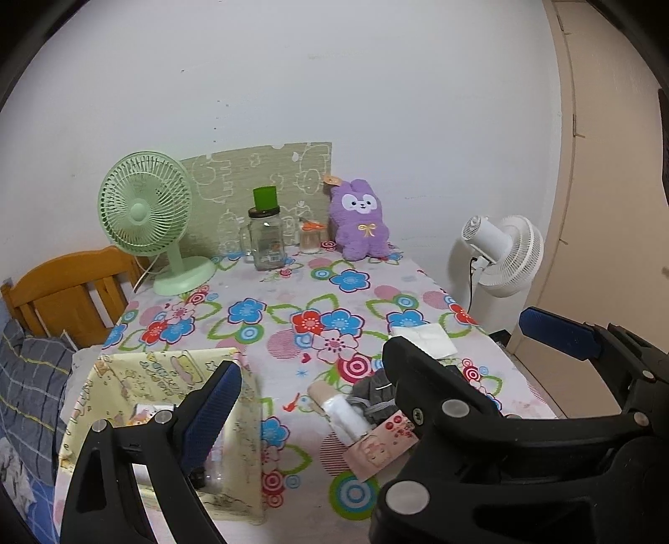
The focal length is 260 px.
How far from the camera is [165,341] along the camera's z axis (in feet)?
1.23

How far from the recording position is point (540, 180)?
0.80 metres

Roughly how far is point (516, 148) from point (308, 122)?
799 mm

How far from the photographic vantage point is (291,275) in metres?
0.56

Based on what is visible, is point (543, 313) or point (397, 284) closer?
point (543, 313)

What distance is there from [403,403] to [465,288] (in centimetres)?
106.2

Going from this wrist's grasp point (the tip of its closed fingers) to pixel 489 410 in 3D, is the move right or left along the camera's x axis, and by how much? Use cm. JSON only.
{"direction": "right", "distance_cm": 4.0}

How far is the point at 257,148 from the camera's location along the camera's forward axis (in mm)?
558

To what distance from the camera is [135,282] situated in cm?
58.4

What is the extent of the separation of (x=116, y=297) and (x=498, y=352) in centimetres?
99.5

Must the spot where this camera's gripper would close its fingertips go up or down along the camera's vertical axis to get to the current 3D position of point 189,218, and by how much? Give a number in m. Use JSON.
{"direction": "up", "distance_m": 0.180}

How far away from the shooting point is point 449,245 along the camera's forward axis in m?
0.86

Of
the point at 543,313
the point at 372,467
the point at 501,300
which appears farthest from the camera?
the point at 501,300

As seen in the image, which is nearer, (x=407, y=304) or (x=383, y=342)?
(x=383, y=342)

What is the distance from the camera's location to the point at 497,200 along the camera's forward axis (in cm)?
81.3

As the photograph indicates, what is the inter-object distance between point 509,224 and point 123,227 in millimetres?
1049

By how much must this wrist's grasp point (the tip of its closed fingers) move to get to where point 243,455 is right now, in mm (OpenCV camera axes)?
(-74, 94, 33)

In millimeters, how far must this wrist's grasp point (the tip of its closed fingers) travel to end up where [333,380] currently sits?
208

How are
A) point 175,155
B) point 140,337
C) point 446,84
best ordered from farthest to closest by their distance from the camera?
point 446,84, point 175,155, point 140,337

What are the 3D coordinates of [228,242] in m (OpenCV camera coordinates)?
(-0.304, -0.139, 0.664)

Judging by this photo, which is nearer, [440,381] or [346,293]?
[440,381]

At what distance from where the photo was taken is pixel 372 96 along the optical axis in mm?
544

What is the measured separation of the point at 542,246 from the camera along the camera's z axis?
59.4 cm

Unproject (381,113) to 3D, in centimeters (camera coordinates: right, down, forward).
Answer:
(12.3, -49.2, 57.6)

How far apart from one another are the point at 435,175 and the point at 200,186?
27.03 inches

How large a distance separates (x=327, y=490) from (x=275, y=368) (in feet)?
0.60

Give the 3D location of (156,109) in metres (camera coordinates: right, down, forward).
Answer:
(-0.465, -0.469, 0.408)
